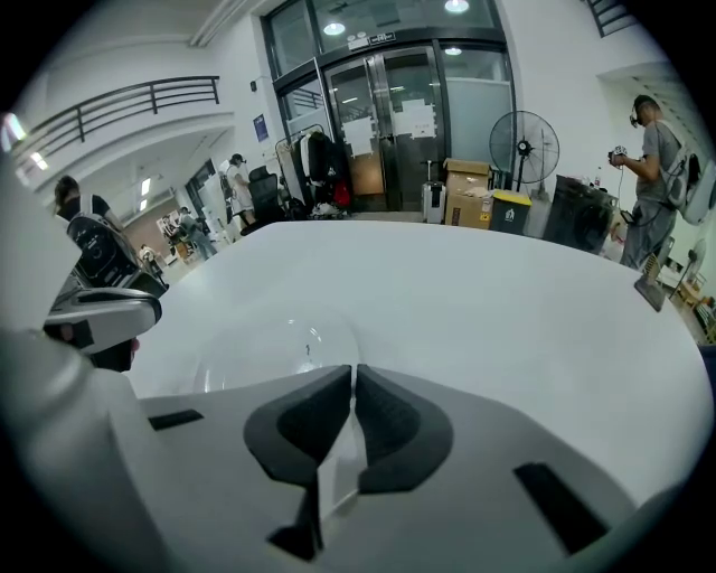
- What depth would a depth sensor at the camera report for the point at [258, 216]? Round it.
- 213 centimetres
- Is the point at [223, 268] out past 52 centimetres from the camera?
- no
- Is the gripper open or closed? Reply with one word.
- Closed
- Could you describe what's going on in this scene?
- A gripper is held over a white table in a bright indoor space with glass doors at the back. A large fan, cardboard boxes, a suitcase and a rack of clothes stand near the doors. Several people are around the room, some wearing backpacks, and one on the right is holding a device.
- Find the real distance, not the image one, between the plate at [267, 349] and the point at [421, 240]. Round it.
- 27 centimetres
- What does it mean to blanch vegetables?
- Boil briefly, then chill in ice water.
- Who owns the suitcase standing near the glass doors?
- Can't tell from the photo.
- Which is the far one, the plate at [267, 349] or the point at [289, 139]?
- the point at [289, 139]
